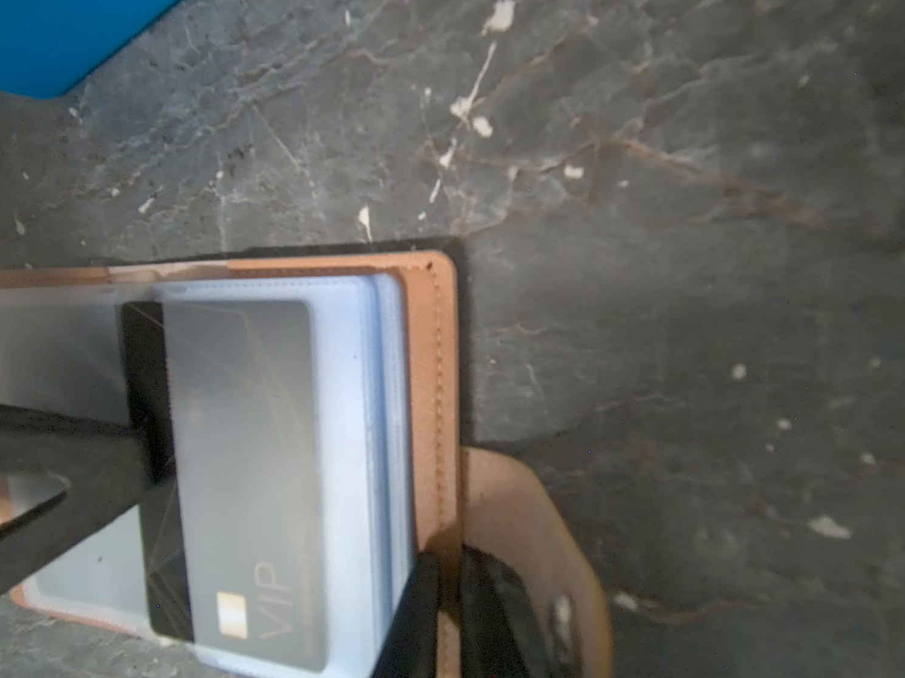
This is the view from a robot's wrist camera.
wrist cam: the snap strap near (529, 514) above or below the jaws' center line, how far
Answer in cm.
up 1.5
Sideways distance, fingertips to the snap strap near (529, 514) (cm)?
right 1.8
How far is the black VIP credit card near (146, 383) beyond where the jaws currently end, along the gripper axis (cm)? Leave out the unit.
2.9
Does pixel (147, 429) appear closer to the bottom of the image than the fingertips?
no
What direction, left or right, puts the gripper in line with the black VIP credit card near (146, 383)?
left
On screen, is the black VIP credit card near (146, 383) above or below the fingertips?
above
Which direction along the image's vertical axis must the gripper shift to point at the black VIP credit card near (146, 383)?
up
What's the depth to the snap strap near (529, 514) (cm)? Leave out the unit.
8.9
